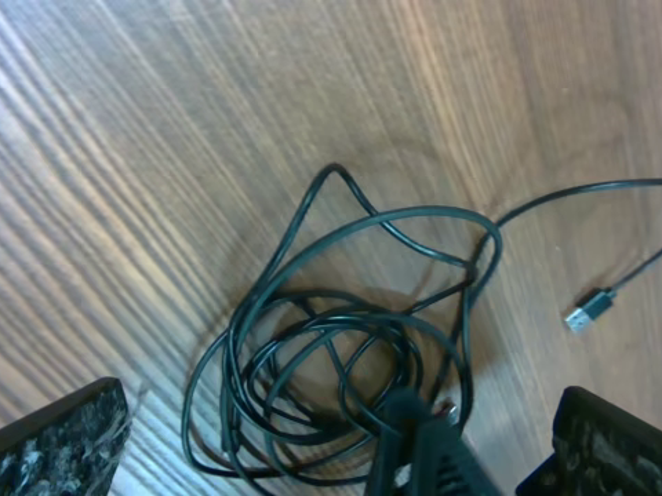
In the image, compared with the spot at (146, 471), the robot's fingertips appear higher.
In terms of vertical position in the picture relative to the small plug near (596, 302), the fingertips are further down.
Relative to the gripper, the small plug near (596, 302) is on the right.
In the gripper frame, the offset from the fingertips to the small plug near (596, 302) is 15.9 cm to the right, 8.2 cm down and 16.8 cm forward.
